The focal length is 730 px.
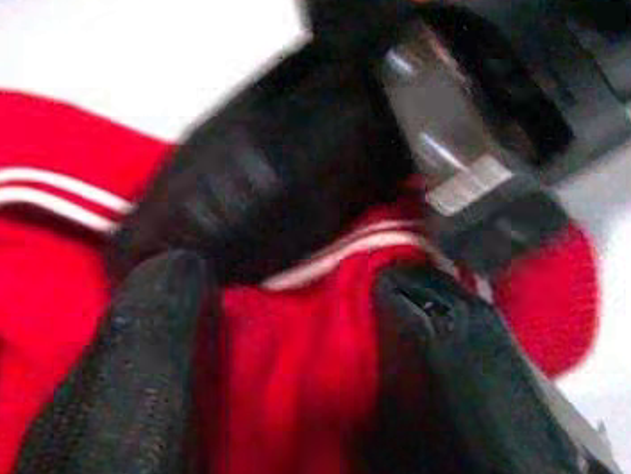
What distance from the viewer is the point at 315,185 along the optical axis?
124mm

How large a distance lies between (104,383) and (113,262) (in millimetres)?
79

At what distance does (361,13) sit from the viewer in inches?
4.38

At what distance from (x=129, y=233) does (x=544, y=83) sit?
7.8cm

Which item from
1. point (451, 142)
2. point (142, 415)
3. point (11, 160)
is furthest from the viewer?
point (11, 160)

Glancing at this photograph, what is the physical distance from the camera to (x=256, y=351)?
9.6 cm

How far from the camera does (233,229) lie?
12.7cm

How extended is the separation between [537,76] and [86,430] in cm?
7.8

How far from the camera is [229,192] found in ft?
0.416

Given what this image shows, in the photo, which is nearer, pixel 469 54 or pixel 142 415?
pixel 142 415

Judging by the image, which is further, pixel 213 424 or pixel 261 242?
pixel 261 242

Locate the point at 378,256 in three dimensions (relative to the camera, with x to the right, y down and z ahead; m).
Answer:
(0.009, 0.003, 0.108)

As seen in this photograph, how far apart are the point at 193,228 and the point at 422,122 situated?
0.154 feet

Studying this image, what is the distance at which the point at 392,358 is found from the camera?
0.082 m

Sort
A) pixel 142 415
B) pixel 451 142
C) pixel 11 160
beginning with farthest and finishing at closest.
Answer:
pixel 11 160
pixel 451 142
pixel 142 415

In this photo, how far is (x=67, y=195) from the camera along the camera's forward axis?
15.2cm

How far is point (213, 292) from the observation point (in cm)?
8.7

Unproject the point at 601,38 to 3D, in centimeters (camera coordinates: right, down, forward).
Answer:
(3.9, -2.7, 10.4)

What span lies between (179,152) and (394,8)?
51 mm

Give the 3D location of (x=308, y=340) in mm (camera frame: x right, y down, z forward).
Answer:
(-1, 14, 96)

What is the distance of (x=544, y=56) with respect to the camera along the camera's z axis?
0.340 feet
